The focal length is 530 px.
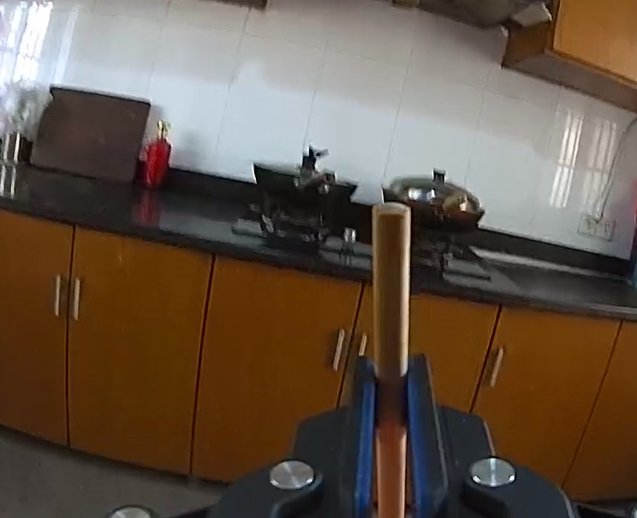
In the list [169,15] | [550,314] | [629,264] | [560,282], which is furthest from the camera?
[629,264]

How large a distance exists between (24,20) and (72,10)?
22.5cm

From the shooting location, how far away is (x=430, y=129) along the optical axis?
1823 millimetres

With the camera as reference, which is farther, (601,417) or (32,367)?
(601,417)

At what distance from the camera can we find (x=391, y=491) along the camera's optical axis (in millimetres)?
111

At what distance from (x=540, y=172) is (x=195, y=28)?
1398 millimetres

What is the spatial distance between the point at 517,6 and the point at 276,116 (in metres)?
0.892

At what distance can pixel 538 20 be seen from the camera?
147.0 cm

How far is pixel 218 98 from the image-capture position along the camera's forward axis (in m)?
1.775

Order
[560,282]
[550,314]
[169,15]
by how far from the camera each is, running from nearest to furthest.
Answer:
[550,314] → [560,282] → [169,15]

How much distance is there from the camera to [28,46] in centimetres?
170.7

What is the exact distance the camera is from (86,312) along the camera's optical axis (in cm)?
131.1

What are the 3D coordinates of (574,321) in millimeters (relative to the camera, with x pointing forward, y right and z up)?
(1374, 726, -185)

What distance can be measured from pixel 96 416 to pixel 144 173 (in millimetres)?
842

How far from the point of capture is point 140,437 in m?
1.400

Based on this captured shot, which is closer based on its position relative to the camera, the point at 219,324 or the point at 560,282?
the point at 219,324

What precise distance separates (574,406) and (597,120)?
1.144 metres

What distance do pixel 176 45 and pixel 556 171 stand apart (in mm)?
1504

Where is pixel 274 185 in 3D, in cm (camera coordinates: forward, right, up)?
(148.3, -12.7, 20.7)

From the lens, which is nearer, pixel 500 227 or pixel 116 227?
pixel 116 227

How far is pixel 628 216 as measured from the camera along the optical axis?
1923mm

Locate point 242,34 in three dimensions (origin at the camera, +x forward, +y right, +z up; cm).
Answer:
(173.5, -28.5, 78.6)

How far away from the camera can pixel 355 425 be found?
0.299ft
